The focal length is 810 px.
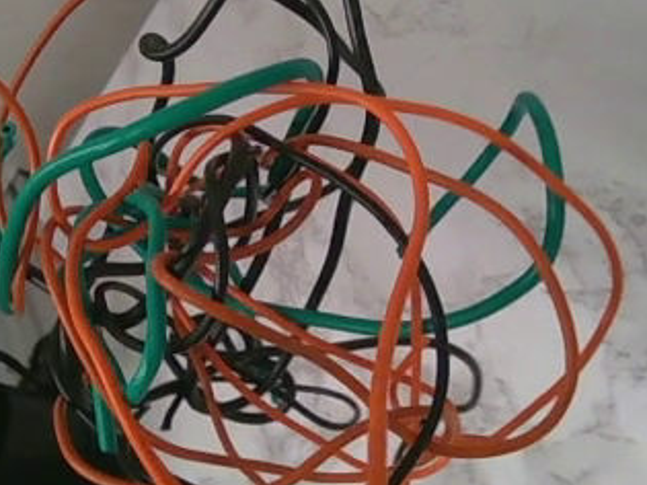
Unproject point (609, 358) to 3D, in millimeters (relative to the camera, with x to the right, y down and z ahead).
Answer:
(95, 39, 277)

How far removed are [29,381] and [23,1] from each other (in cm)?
32.8

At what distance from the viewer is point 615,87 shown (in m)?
0.31

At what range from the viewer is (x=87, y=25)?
0.66 meters

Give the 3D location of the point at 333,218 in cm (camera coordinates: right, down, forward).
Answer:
(0.4, -1.1, 38.7)

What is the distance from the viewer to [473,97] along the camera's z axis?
14.10 inches

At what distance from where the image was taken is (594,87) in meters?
0.32

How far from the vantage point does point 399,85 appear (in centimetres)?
39.3

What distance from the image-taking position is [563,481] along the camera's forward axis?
273 millimetres

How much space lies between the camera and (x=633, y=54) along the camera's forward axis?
311mm

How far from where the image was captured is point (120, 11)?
0.67m

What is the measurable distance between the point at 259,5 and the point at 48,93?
0.25 metres

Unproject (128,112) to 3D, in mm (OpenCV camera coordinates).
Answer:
(-143, -96, 585)

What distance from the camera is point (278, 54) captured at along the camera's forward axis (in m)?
0.47
